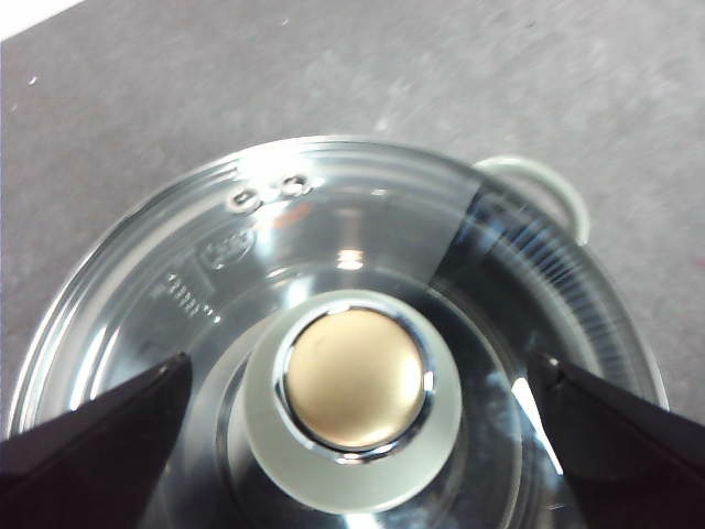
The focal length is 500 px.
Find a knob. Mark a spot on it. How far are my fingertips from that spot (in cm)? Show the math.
Where the fingertips would meet: pixel (360, 366), depth ~ 13.3 cm
Knob: pixel (353, 380), depth ~ 13.9 cm
Forward = object depth - fingertip depth = 13.9 - 13.3 = 0.6 cm
Right of the fingertips ~ -0.2 cm
Down from the fingertips ~ 0.5 cm
Distance = sqrt(forward**2 + right**2 + down**2) = sqrt(0.6**2 + (-0.2)**2 + 0.5**2) = 0.8 cm
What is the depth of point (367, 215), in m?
0.246
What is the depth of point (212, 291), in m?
0.241
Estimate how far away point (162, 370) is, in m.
0.115
